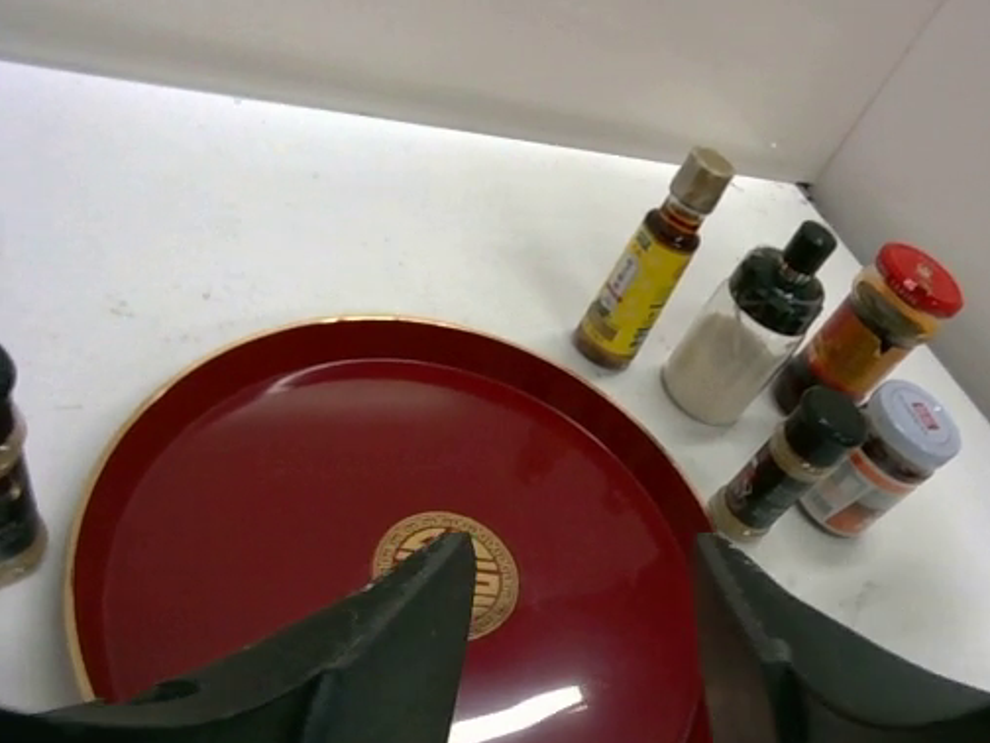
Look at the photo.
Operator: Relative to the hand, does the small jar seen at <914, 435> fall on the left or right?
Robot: Right.
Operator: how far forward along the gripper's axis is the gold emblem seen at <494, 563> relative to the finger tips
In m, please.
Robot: 0.124 m.
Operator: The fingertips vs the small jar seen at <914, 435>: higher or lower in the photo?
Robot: Lower.
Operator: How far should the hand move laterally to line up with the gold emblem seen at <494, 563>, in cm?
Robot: Left by 5.1 cm.
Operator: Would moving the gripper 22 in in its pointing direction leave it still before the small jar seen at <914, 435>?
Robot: No.
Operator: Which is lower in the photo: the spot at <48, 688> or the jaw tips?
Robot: The spot at <48, 688>.
